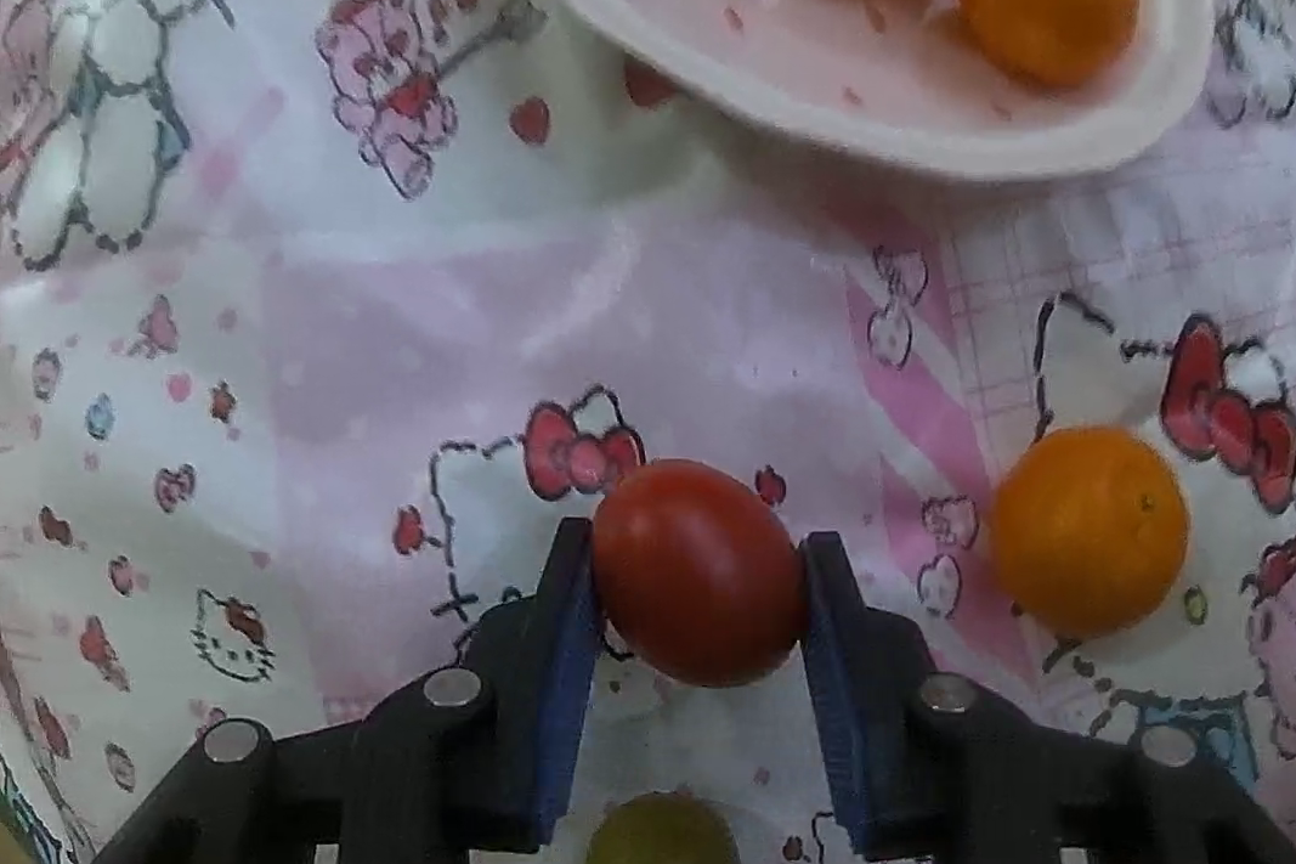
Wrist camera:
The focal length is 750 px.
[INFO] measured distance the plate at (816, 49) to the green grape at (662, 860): 169 mm.
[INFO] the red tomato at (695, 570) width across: 36 mm.
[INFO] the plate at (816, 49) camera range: 159 mm.
